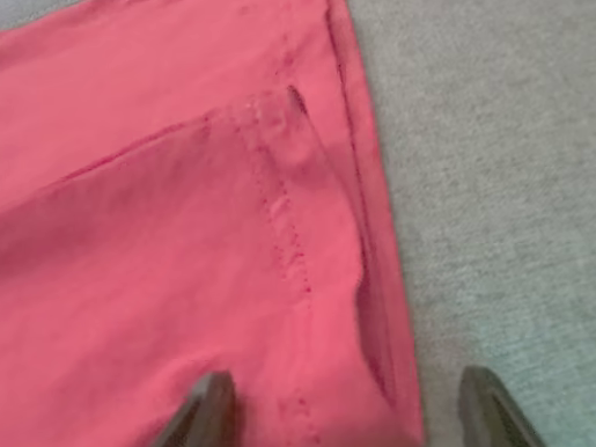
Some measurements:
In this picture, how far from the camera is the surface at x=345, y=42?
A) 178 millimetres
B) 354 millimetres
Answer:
A
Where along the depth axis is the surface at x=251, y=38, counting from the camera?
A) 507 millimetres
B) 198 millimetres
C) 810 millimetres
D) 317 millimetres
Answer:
B
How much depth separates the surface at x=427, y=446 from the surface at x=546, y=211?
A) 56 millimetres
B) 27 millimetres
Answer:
B
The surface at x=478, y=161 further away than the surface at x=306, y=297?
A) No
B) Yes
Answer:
B
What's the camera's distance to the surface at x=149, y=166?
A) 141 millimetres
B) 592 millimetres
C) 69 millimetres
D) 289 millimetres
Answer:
A
